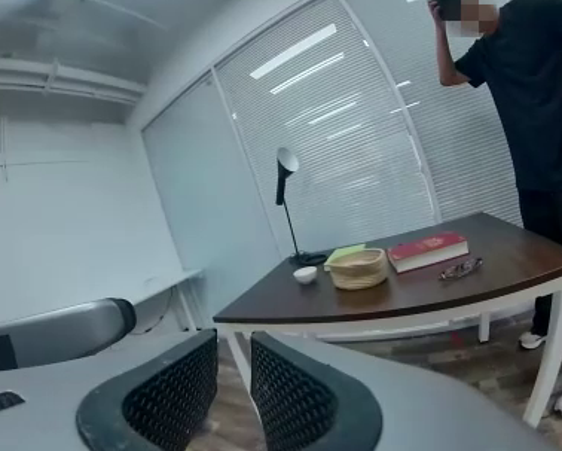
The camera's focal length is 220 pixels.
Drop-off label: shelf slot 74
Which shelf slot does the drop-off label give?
The label gives shelf slot 74.

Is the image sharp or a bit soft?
A bit soft

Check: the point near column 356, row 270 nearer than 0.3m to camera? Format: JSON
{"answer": false}

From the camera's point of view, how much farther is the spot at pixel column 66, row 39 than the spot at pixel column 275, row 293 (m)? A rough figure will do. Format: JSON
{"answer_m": 0.18}

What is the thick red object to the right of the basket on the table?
A book

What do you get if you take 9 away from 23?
14

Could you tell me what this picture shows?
A robot gripper's view of an office-like room, with a dark-topped table holding a lamp, a woven basket, a red book and a few small items, and a person standing behind it.

